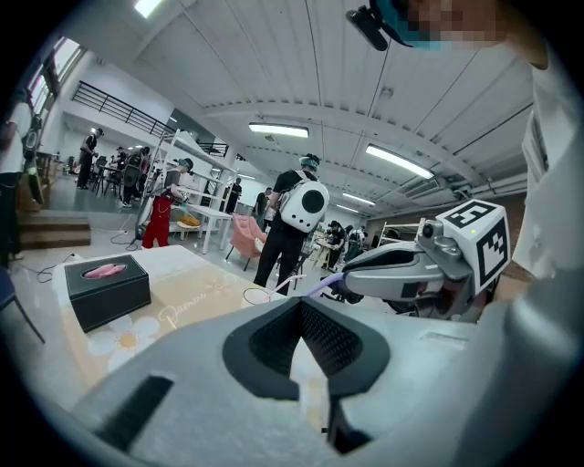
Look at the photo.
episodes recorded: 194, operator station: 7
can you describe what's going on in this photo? it's a fisheye view from a gripper in a big, bright indoor workspace, with the dark jaws up close and another gripper device with black and white markers on the right. several people are standing around in the background, some with gear on their heads or backs. there are tables, shelves and chairs around the room, and long lights on the ceiling.
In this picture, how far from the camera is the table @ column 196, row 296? 0.36 meters
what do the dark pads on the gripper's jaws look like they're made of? they look like textured black rubber or a soft plastic.
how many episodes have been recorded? 194 episodes have been recorded.
